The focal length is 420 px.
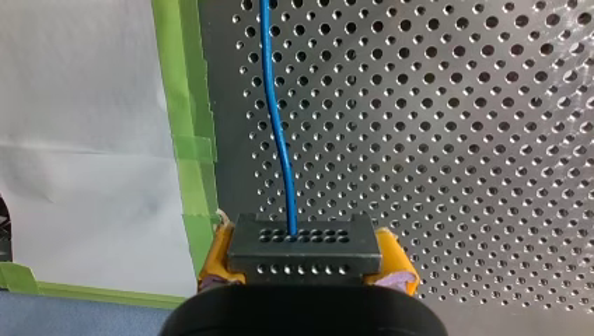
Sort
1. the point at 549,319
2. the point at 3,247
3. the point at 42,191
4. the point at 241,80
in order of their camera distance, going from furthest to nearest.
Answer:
the point at 3,247
the point at 42,191
the point at 549,319
the point at 241,80

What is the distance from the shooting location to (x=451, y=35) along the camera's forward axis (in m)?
0.311

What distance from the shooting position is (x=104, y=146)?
1.406ft

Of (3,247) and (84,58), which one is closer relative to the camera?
(84,58)

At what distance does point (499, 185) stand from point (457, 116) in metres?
0.075

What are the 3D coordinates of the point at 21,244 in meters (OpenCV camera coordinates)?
(-0.349, 0.081, 0.532)

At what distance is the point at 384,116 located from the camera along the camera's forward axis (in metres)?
0.354

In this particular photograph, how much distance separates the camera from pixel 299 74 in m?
0.347

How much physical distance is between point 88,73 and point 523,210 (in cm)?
40.9

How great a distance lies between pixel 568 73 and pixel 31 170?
524 millimetres

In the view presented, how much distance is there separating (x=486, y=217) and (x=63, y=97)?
41.4 centimetres

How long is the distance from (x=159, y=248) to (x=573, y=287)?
0.427 m

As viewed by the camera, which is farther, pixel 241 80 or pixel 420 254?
pixel 420 254

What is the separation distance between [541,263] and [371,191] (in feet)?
0.562

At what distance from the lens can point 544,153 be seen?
342 mm

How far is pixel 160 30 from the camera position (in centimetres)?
35.1

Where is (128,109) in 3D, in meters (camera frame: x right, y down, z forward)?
(-0.161, -0.066, 0.399)

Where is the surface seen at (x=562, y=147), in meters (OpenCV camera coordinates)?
(0.209, -0.025, 0.336)

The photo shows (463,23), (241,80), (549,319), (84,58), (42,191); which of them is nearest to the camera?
(463,23)

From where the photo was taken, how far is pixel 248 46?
34.4 centimetres

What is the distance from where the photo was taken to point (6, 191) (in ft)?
1.634

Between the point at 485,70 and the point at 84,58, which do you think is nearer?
the point at 485,70

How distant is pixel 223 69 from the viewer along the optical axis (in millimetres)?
357
